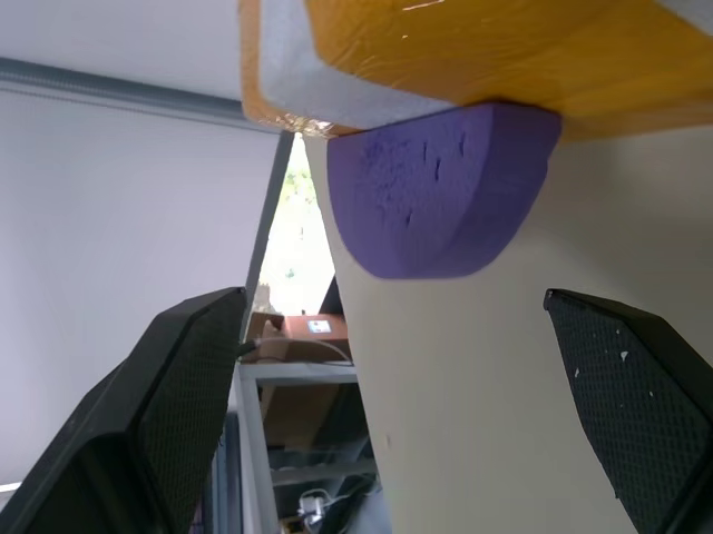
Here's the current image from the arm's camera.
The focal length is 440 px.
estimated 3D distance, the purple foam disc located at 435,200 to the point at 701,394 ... 62 mm.
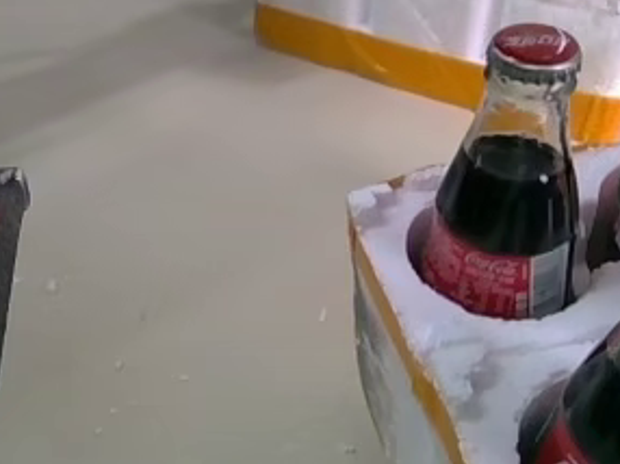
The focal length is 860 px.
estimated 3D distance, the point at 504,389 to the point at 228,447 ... 141 mm.
